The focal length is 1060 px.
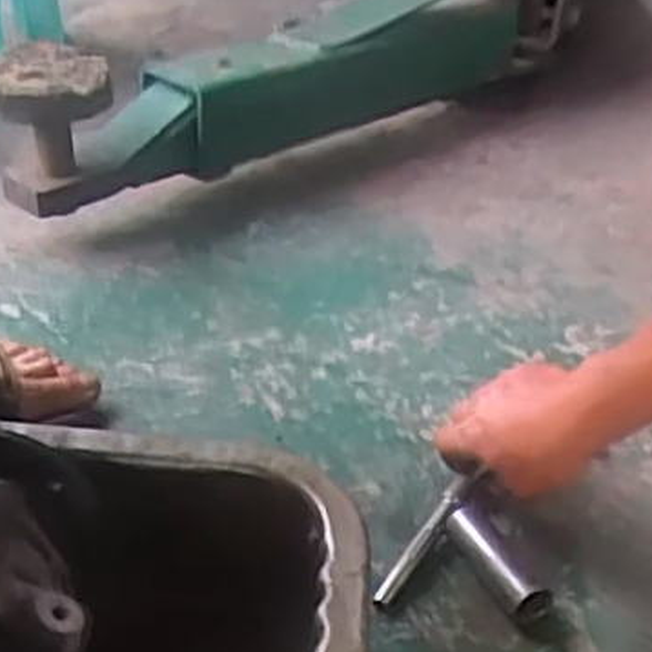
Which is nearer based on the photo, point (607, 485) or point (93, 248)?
point (607, 485)

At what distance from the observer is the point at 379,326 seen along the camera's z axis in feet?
2.879

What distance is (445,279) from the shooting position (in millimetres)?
954

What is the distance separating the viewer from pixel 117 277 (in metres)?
0.906

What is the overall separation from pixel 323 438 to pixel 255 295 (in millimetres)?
197

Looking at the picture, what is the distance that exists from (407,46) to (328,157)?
0.148 m

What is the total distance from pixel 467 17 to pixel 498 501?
0.731m

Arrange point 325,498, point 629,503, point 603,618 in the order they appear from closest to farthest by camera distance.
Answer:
point 325,498 < point 603,618 < point 629,503

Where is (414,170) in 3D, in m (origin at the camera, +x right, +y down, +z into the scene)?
(0.095, -0.167, 1.165)

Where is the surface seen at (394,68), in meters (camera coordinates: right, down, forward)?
(0.074, -0.278, 1.182)

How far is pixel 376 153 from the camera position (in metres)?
1.203

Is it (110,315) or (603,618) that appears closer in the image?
(603,618)

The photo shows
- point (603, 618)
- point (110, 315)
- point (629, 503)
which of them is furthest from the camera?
point (110, 315)

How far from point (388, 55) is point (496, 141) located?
0.605 ft

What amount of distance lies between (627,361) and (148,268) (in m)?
0.491

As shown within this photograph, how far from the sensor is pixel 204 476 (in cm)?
54.6

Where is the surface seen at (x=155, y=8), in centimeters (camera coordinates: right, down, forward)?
(-25.0, -46.3, 160.4)

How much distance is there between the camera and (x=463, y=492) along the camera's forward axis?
0.675 m

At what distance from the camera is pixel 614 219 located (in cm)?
113.4

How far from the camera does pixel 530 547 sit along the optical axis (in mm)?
663

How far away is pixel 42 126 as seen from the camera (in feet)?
2.814

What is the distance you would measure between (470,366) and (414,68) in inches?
19.17

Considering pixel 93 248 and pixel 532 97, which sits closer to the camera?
pixel 93 248
